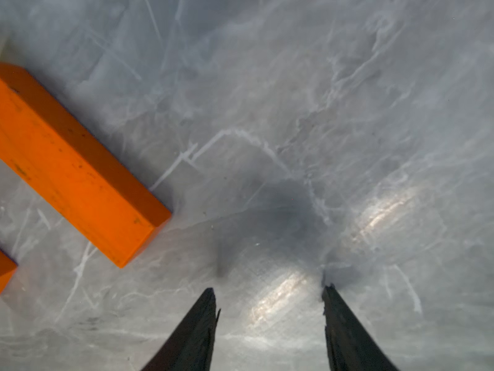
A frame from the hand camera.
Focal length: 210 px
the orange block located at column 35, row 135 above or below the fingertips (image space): above
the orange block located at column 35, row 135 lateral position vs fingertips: left: 4 inches
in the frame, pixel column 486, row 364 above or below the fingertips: below
